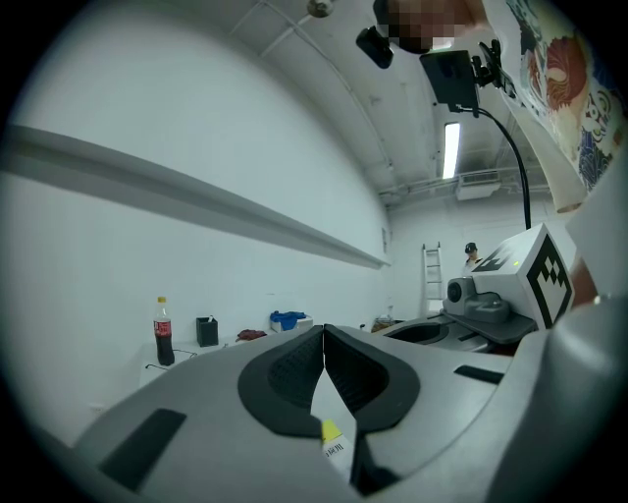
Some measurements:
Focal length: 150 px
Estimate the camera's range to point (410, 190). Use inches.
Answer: around 109.9 in
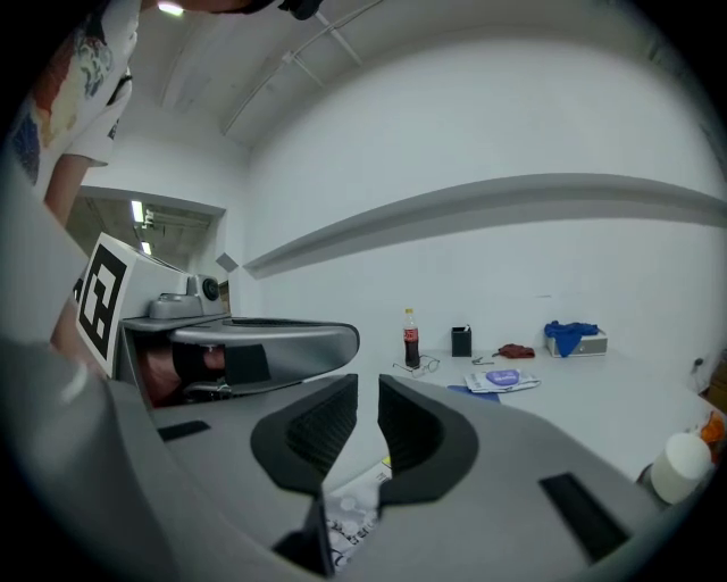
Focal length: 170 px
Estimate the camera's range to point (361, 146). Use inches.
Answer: around 33.5 in
